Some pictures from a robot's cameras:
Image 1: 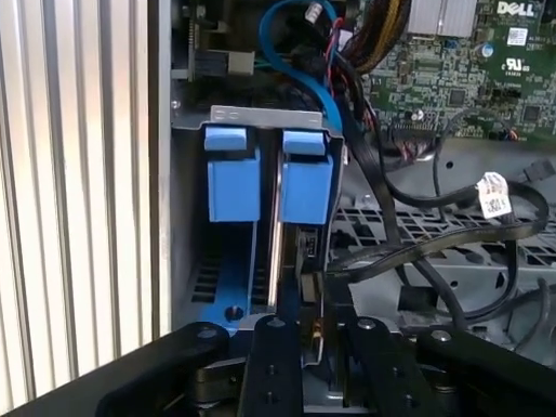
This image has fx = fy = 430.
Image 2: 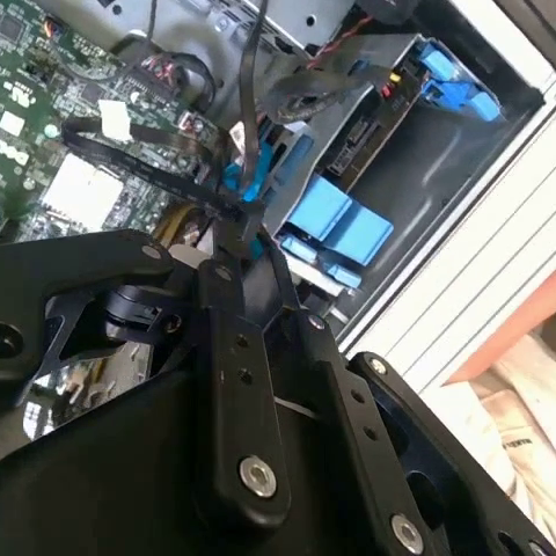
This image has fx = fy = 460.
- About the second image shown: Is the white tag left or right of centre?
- Left.
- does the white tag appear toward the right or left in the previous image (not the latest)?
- Right.
